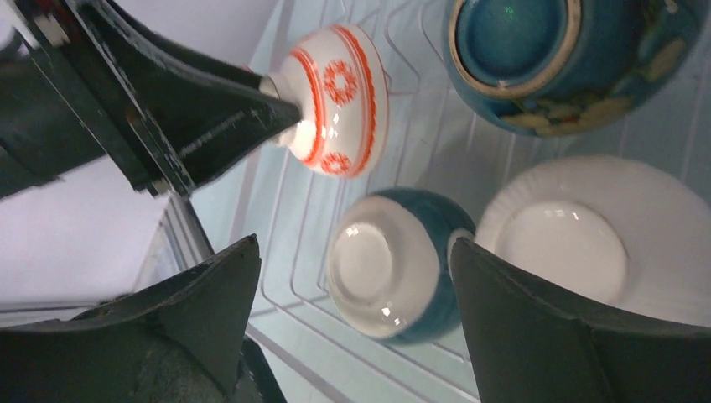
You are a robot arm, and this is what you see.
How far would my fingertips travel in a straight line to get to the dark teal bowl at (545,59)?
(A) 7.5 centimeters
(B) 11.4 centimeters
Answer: (B) 11.4 centimeters
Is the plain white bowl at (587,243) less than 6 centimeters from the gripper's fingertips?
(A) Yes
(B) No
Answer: (B) No
